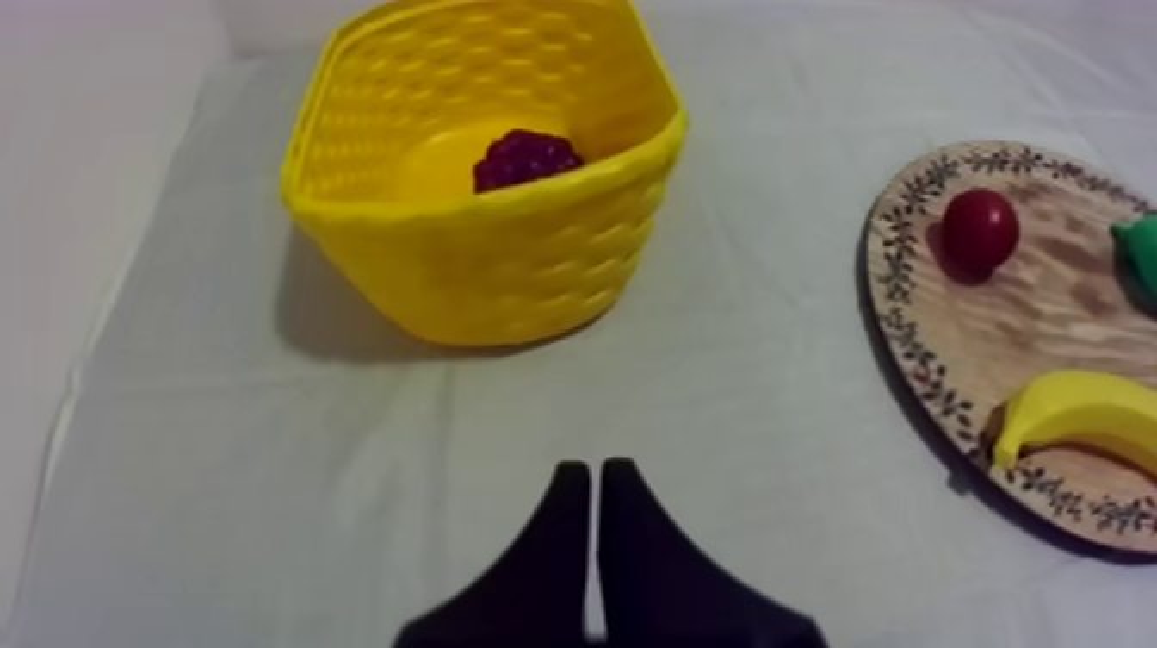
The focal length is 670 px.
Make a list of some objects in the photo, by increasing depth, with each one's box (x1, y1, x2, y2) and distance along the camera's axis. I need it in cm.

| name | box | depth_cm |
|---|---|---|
| yellow toy banana | [993, 371, 1157, 476] | 25.3 |
| round wooden plate | [864, 141, 1157, 555] | 32.1 |
| red toy fruit | [942, 190, 1019, 279] | 33.4 |
| green toy vegetable | [1111, 214, 1157, 296] | 33.5 |
| red toy fruit | [473, 129, 584, 193] | 37.0 |
| yellow basket | [282, 0, 687, 345] | 43.8 |

